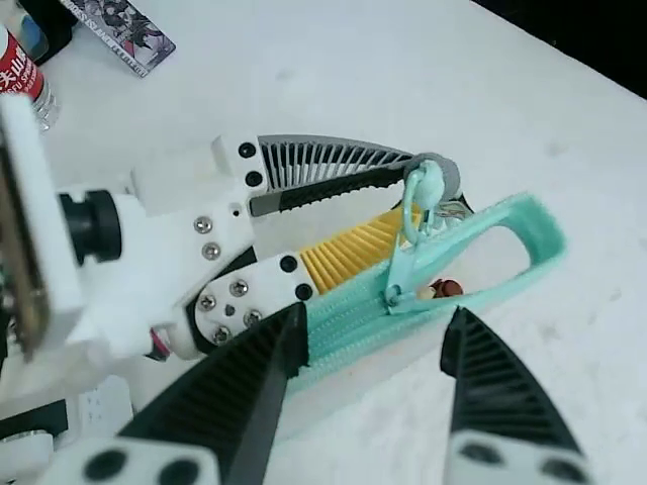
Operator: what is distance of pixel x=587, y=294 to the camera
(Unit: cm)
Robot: Looks like 35.6 cm.
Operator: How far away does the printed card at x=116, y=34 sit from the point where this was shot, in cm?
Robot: 43.5 cm, roughly.
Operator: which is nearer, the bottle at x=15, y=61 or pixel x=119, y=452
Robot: Pixel x=119, y=452 is nearer the lens.
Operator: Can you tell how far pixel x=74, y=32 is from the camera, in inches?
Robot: 18.4 in from the camera.
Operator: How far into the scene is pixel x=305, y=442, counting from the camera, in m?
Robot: It's roughly 0.317 m from the lens.
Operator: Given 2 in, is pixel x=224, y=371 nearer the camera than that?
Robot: No.
